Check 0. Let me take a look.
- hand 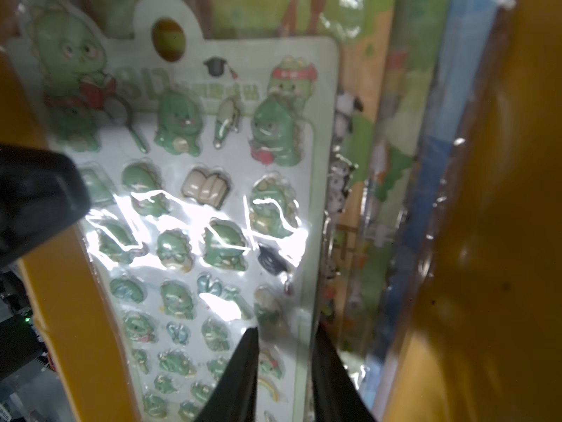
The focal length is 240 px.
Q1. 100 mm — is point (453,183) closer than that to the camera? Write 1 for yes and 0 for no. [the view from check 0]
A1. 1

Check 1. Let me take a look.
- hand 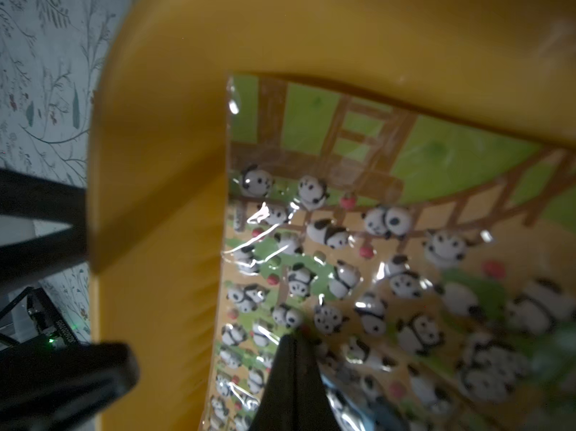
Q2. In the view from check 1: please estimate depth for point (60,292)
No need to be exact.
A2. Approximately 337 mm.

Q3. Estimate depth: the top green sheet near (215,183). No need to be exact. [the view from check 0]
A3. Approximately 77 mm.

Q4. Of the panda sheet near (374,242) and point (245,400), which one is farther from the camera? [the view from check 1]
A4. Point (245,400).

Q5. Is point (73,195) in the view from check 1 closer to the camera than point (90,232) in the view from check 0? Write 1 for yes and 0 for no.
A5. 1

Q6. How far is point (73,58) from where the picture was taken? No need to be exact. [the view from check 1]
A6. Approximately 191 mm.

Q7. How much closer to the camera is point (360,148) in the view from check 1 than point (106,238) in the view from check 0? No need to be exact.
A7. 32 mm.

